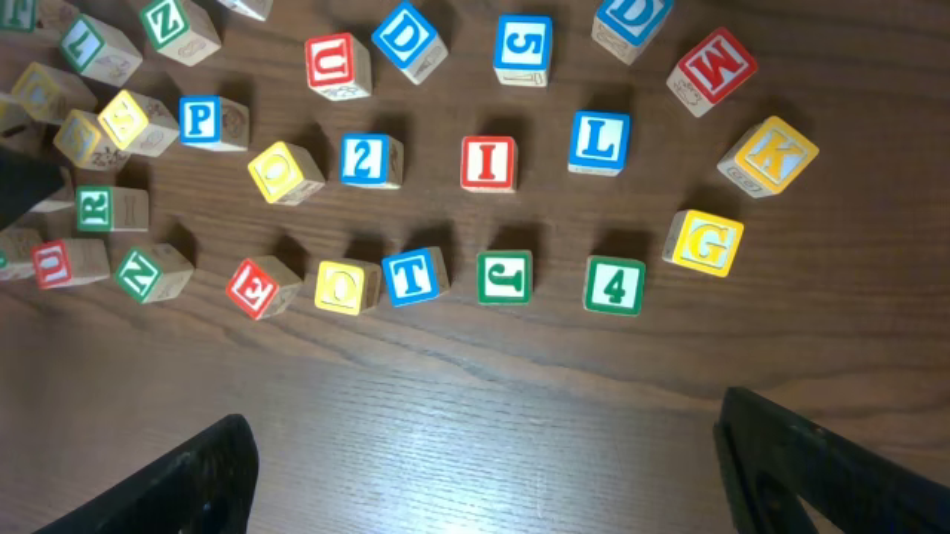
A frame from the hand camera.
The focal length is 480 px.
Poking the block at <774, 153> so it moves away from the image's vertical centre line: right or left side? left
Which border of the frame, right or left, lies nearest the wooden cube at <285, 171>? left
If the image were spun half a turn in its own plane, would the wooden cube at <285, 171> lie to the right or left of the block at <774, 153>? right
